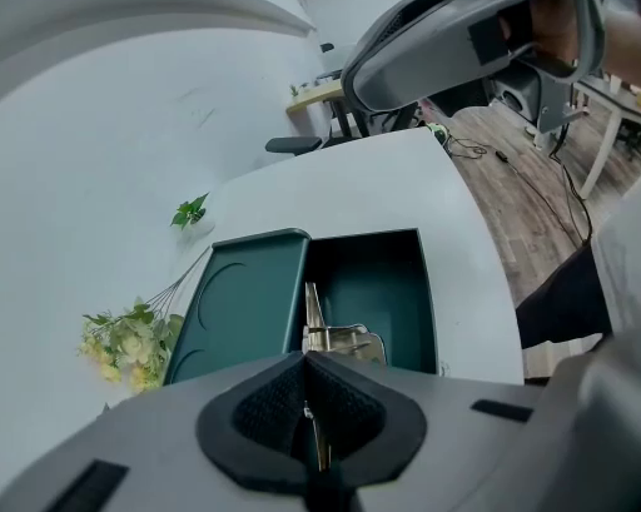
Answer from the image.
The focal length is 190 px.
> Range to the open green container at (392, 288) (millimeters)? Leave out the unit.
195
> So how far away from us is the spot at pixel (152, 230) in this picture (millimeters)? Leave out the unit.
336
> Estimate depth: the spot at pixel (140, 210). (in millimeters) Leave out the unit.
308
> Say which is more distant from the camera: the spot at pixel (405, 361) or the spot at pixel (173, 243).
spot at pixel (173, 243)
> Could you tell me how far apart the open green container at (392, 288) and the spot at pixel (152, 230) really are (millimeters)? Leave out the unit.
492
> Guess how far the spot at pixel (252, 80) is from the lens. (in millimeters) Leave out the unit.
712
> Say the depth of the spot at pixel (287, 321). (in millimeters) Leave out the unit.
149
